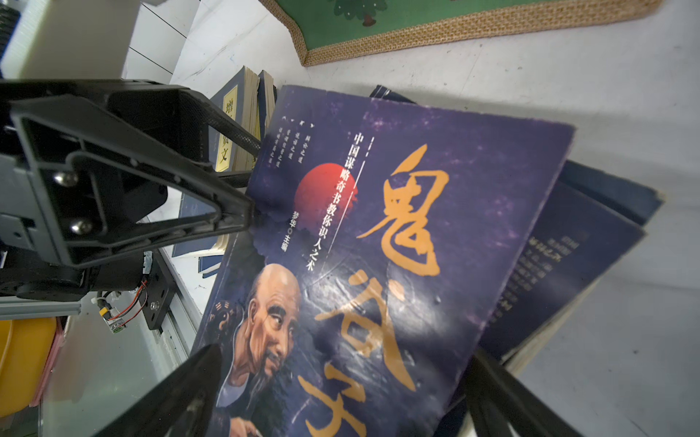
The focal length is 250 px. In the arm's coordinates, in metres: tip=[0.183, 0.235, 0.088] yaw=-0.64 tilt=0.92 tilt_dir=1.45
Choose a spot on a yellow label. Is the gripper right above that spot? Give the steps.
Yellow label: pixel (224, 157)
Going straight down, the gripper lands at: (350, 354)
Gap right in the image ≈ -0.168 m
Gap up in the image ≈ 0.153 m
Image right, in the arm's axes = (cos(yaw), sin(yaw)) = (cos(-0.64), sin(-0.64)) = (0.802, -0.597)
Image up, in the arm's axes = (-sin(yaw), cos(yaw)) = (0.597, 0.802)
Move = gap right * image right + gap up * image up = -0.168 * (0.802, -0.597) + 0.153 * (0.597, 0.802) = (-0.043, 0.223) m
Goal = tip + move = (0.183, 0.235) + (-0.043, 0.223) = (0.140, 0.458) m
Distance to move = sqrt((-0.043)^2 + 0.223^2) = 0.227 m
Lined up (within 0.02 m)? 0.227 >= 0.02, so no
